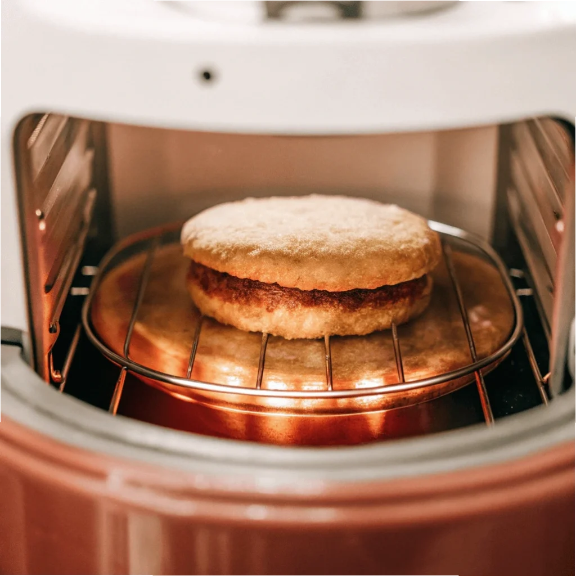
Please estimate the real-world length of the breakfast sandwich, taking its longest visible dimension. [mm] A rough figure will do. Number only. 97
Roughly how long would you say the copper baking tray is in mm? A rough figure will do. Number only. 165
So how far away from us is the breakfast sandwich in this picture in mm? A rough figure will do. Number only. 467
